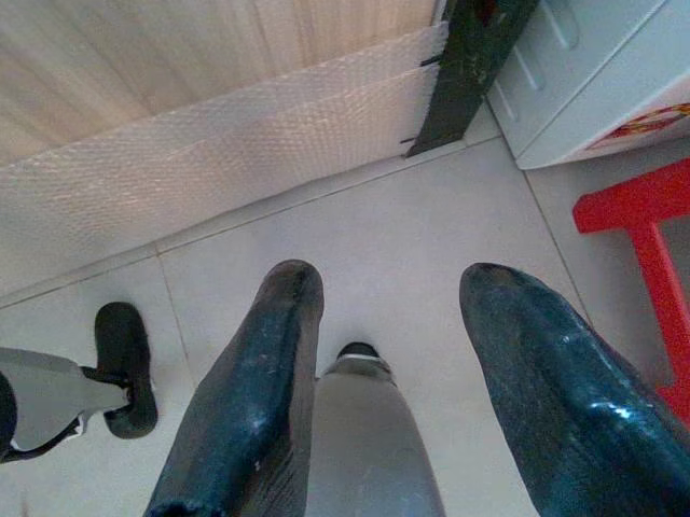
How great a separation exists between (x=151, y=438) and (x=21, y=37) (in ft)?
1.749

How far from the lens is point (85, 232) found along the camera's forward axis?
1.812 ft

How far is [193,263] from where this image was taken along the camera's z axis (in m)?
0.629

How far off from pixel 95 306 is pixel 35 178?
0.931ft

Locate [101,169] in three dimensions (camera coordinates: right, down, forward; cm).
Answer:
(-24.0, -8.3, 42.3)

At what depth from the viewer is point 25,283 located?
649mm

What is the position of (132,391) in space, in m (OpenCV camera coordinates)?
(-0.296, 0.192, 0.595)

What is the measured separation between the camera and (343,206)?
2.124ft

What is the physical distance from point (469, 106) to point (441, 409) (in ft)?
1.363

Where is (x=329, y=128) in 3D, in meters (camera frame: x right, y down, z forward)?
(-0.018, -0.143, 0.494)

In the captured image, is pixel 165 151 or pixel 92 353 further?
pixel 92 353

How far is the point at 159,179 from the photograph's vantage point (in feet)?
1.557

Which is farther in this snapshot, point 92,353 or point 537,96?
point 92,353

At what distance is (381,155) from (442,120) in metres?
0.099

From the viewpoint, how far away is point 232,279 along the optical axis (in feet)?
2.048

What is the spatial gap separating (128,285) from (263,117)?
356mm

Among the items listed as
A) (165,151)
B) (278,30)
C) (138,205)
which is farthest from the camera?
(138,205)

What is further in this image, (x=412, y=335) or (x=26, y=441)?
(x=412, y=335)

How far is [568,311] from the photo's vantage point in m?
0.070

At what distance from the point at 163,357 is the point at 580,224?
636 mm

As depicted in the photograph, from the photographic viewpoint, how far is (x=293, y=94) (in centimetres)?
41.4

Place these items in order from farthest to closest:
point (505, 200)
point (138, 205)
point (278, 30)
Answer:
point (505, 200)
point (138, 205)
point (278, 30)

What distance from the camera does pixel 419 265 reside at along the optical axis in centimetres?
63.2
